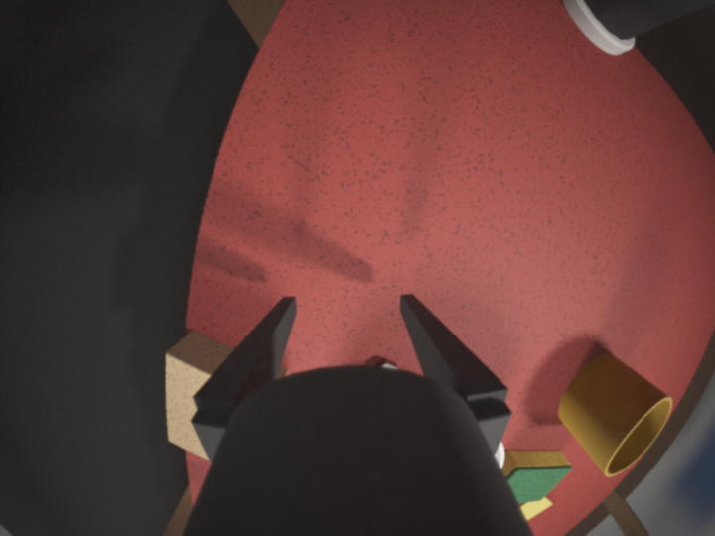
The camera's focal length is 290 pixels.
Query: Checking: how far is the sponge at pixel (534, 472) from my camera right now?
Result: 0.203 m
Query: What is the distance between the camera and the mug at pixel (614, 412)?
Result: 0.150 m
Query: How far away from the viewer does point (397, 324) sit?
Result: 0.198 m
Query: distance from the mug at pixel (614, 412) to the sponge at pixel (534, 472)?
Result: 0.110 m
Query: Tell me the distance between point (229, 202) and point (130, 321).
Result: 0.454 m
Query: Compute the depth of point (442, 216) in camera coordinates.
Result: 0.182 m
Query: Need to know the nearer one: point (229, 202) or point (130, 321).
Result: Point (229, 202)
